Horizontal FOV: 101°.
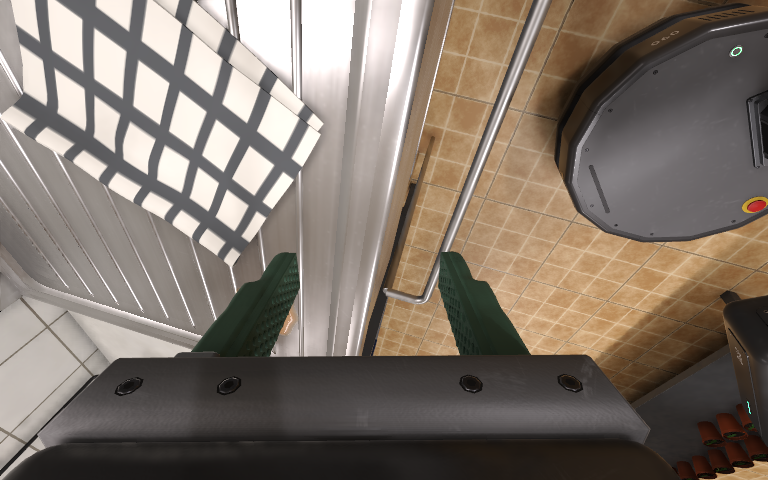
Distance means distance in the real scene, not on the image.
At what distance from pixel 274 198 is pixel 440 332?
1677 mm

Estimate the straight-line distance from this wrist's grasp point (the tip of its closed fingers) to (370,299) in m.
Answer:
0.20

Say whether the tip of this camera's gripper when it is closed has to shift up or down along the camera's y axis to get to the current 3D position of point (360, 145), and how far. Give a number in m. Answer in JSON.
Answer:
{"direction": "up", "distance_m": 0.086}

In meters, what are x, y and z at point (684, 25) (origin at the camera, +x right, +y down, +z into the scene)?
(0.636, -0.454, 0.679)

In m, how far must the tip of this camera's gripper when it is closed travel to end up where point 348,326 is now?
0.25

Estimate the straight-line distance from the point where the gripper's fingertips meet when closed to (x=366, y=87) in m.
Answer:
0.13

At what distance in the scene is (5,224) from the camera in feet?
1.46

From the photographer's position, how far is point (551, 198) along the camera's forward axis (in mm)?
1177

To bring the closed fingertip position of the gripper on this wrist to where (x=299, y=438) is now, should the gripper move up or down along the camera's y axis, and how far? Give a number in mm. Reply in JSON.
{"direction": "down", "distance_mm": 21}

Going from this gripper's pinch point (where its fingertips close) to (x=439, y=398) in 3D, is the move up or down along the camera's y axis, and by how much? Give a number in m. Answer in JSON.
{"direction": "down", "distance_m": 0.017}

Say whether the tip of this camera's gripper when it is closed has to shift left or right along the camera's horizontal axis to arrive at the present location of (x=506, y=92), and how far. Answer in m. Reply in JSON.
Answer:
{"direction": "right", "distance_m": 0.135}

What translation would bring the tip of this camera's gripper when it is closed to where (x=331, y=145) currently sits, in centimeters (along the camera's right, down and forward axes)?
(-3.4, -9.0, 9.2)

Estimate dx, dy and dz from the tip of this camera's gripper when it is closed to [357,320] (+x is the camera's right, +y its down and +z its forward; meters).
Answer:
(-0.024, 0.080, 0.217)

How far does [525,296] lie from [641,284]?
1.454 feet

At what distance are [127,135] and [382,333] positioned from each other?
5.940ft

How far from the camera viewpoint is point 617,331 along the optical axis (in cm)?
150.5

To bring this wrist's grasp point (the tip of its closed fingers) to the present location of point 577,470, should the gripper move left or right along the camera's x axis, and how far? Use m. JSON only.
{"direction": "right", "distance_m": 0.038}

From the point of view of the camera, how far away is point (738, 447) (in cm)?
147.7

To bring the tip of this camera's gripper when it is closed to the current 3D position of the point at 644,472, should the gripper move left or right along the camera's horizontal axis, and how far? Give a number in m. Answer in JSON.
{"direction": "right", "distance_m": 0.048}

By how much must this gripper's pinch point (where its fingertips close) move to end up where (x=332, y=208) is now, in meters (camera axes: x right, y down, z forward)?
(-0.040, -0.044, 0.131)
